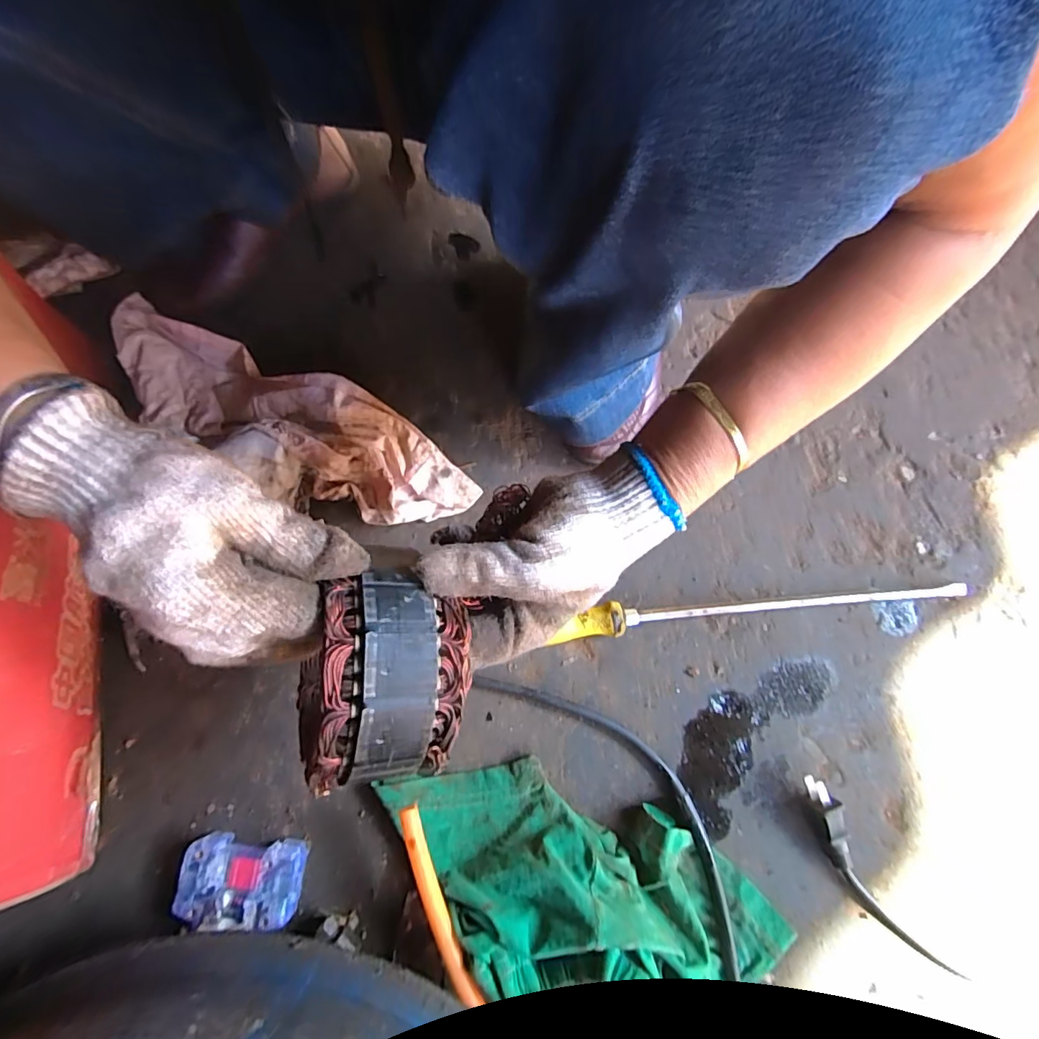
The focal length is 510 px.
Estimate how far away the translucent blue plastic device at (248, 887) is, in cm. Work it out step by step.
Edge pixels: (177, 881), (303, 881)
True size ≈ 8.6 cm
Size in the image = 303 - 177 = 126 px
Distance = focal length * true size / size in the image = 510 * 8.6 / 126 = 34.8 cm
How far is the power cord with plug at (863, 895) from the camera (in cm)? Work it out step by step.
Edge pixels: (806, 776), (952, 975)
True size ≈ 17.1 cm
Size in the image = sqrt((952 - 806)^2 + (975 - 776)^2) = 247 px
Distance = focal length * true size / size in the image = 510 * 17.1 / 247 = 35.3 cm
